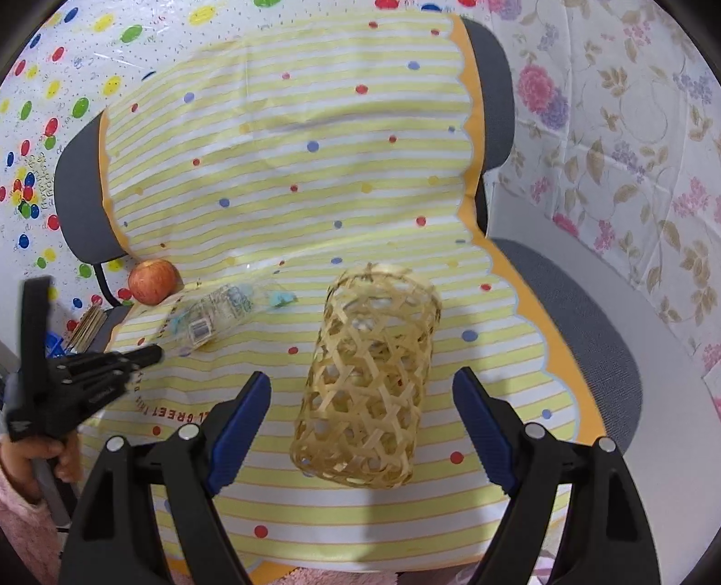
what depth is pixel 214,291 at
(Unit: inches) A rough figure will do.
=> 14in
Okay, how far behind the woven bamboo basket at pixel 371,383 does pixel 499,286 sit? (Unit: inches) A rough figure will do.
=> 6in
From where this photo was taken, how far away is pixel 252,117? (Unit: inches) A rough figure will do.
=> 11in
